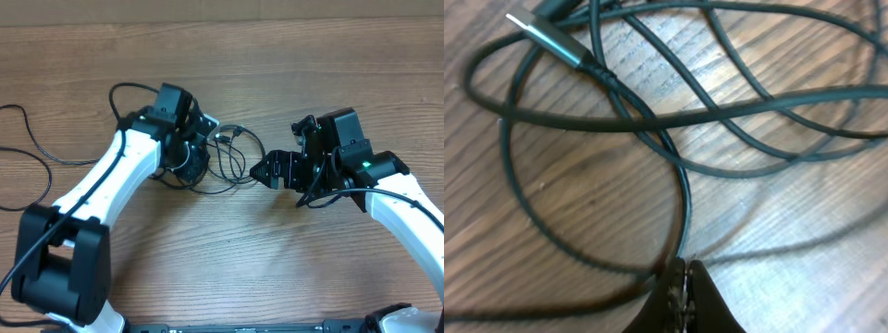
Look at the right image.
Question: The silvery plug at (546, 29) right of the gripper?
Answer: No.

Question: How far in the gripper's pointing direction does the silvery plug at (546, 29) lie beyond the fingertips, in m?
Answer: The silvery plug at (546, 29): 0.072 m.

